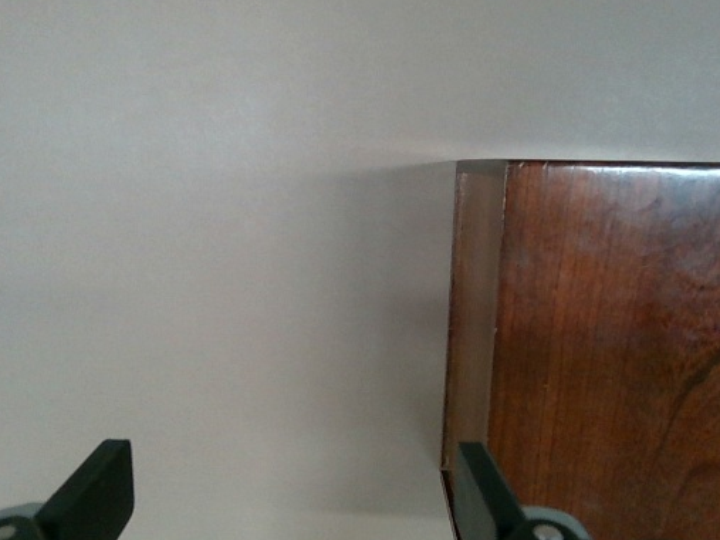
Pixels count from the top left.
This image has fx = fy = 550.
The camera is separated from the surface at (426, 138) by 22 in.
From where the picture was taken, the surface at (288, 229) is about 23 in away.
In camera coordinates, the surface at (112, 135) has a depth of 22 in.
